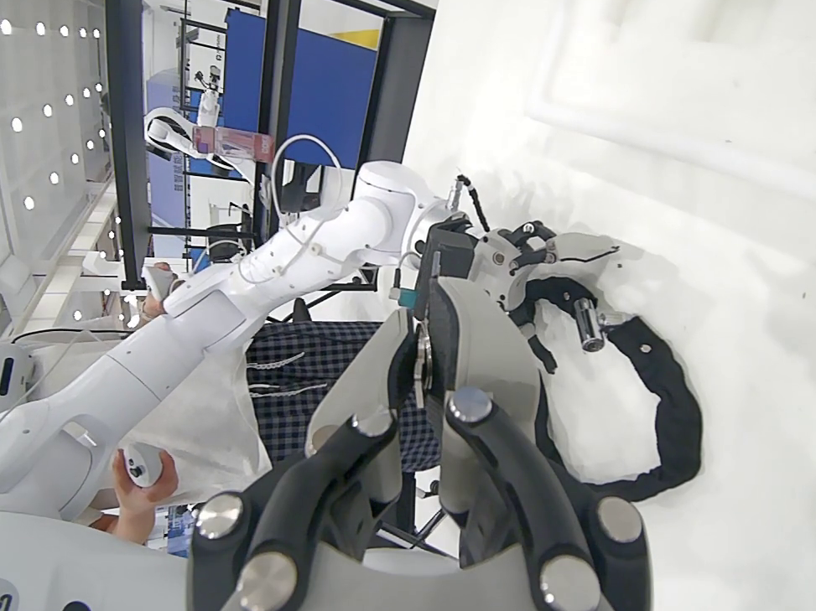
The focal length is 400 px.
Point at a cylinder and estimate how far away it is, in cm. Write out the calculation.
Location: (589, 325)
Endpoints: (581, 297), (595, 352)
Apparent span = sqrt((595 - 581)^2 + (352 - 297)^2) = 57 px
True span ≈ 5.1 cm
Depth = focal length * true span / apparent span = 400 * 5.1 / 57 = 35.8 cm
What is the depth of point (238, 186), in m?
4.062
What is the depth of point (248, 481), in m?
0.709
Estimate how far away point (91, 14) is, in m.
4.707
